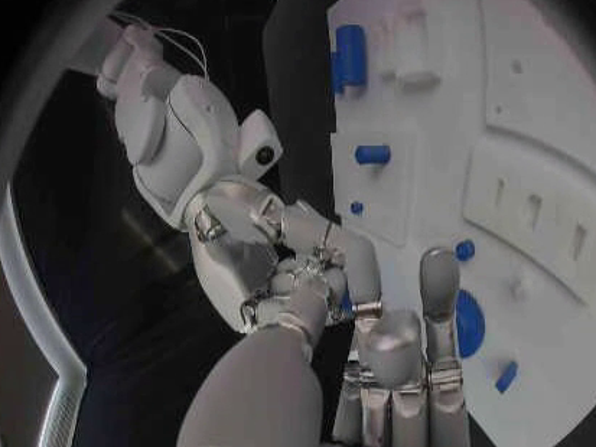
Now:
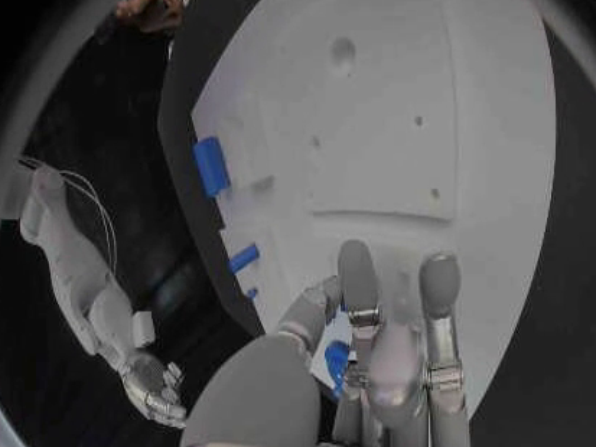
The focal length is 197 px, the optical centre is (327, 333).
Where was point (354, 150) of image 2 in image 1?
[549, 95]
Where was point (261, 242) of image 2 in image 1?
[396, 148]
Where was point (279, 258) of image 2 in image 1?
[417, 170]
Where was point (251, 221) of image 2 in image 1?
[389, 122]
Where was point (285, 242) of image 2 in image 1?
[433, 153]
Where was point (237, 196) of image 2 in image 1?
[374, 94]
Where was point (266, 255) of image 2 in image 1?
[396, 165]
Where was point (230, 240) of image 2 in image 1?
[346, 141]
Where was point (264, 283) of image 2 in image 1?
[381, 197]
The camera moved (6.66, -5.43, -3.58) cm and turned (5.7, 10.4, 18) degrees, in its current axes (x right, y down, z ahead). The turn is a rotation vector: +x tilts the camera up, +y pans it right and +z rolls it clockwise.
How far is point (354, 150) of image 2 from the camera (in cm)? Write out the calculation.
In image 1: (549, 95)
Lens distortion: too large to triangulate
Depth ≈ 10.0 cm
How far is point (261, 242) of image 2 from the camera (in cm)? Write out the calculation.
In image 1: (396, 148)
Lens distortion: too large to triangulate
Depth ≈ 20.5 cm
